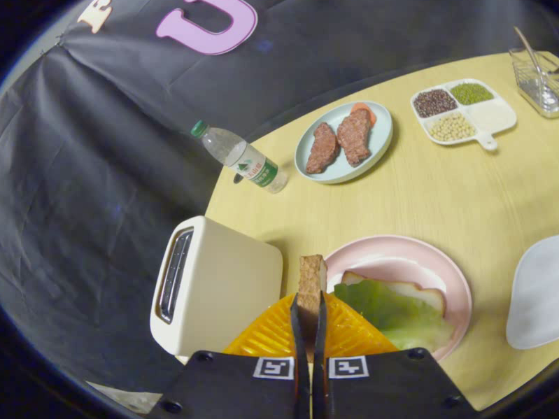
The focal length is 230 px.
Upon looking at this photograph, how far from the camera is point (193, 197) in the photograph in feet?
2.941

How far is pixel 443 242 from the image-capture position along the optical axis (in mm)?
211

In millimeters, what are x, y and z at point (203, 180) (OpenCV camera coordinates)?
(-314, -136, 906)

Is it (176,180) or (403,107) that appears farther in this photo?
(176,180)

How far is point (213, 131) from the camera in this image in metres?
0.389

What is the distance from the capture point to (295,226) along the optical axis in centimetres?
40.5

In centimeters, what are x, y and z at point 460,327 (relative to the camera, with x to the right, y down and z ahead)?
(16.4, 13.2, 13.7)

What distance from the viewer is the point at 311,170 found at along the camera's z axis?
41.8 centimetres

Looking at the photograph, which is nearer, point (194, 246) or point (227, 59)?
point (194, 246)

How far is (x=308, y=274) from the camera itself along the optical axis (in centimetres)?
13.4

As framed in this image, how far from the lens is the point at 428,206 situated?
0.799 ft

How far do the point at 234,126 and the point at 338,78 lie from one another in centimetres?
41.5

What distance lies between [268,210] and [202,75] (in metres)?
0.523

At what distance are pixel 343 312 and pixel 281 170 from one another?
0.406 metres

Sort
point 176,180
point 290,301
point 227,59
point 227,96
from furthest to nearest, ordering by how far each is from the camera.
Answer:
point 176,180
point 227,96
point 227,59
point 290,301

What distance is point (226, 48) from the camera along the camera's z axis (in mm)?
459

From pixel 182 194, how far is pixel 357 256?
79.1 cm

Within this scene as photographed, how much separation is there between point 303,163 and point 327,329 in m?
0.397

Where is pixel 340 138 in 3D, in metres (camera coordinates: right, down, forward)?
(0.110, -0.153, 0.397)

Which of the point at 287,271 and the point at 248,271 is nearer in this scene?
the point at 248,271

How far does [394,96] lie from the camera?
37.4cm

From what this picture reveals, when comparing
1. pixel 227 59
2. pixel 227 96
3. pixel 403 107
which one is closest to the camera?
pixel 403 107

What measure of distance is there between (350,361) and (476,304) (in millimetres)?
199
